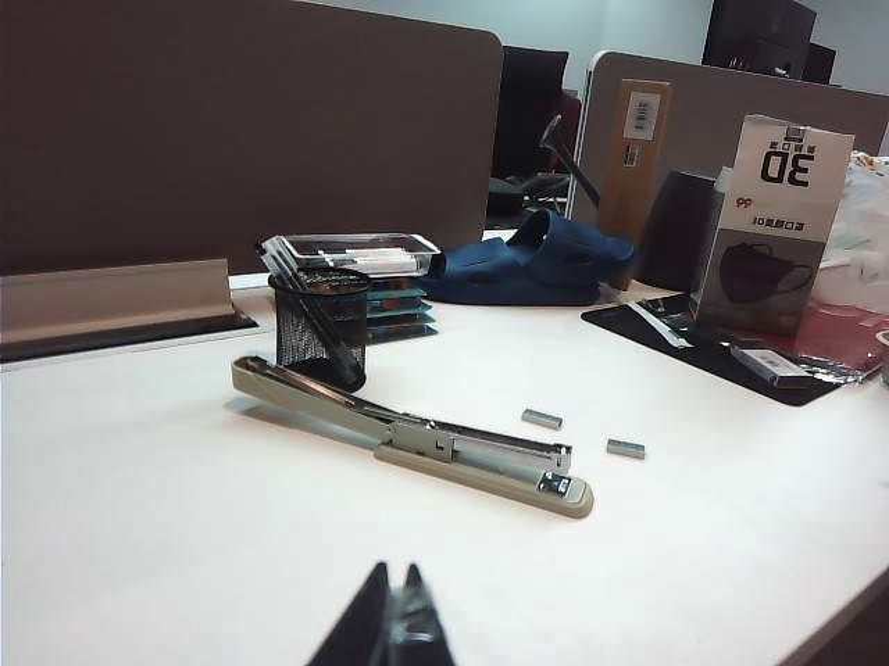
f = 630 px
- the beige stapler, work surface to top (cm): 4
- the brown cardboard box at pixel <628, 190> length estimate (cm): 21
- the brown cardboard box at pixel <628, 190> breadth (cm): 7
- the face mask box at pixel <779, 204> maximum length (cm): 24
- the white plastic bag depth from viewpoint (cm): 96
